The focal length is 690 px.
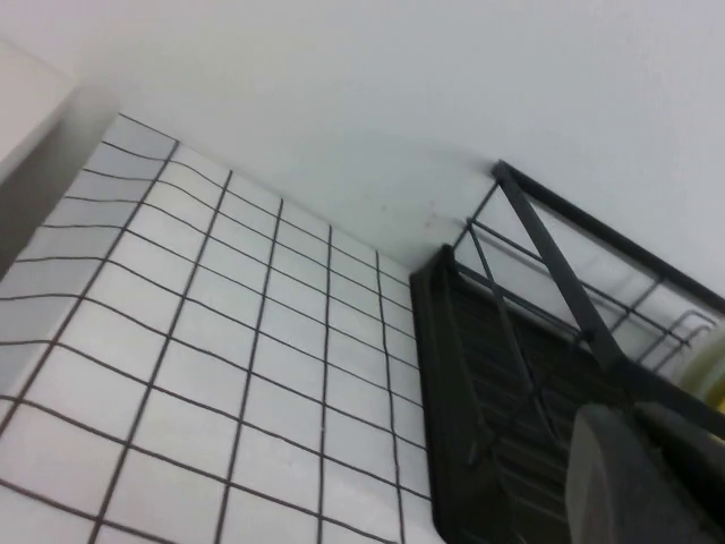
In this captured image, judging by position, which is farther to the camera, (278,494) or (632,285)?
(632,285)

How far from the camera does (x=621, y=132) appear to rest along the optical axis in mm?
503

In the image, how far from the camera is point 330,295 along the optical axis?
18.07 inches

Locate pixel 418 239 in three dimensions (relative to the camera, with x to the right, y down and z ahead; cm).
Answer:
(4.3, -3.1, 55.3)

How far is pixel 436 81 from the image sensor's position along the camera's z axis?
481 mm

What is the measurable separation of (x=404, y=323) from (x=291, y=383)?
0.145m

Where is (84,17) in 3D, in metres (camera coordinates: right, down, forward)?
(-0.184, -0.171, 0.455)

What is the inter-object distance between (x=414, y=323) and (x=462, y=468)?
0.148 meters

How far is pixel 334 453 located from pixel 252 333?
0.268ft

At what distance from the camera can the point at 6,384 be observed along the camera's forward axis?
0.876 feet

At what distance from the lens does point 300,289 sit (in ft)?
1.453

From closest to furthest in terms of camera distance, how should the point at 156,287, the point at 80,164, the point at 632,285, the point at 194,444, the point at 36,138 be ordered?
the point at 194,444 → the point at 156,287 → the point at 36,138 → the point at 80,164 → the point at 632,285

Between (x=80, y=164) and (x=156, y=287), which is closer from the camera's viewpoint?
(x=156, y=287)

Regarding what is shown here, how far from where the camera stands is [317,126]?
19.62 inches

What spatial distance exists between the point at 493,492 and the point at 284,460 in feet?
0.377

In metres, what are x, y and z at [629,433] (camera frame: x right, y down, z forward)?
(0.038, 0.022, 0.100)

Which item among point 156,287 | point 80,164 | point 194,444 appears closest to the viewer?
point 194,444

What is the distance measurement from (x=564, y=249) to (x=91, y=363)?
0.389 m

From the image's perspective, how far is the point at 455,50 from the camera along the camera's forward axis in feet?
1.540

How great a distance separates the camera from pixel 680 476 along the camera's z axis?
9.1 cm

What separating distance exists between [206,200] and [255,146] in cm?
6.8

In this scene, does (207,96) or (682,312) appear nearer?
(207,96)

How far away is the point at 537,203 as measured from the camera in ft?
1.747
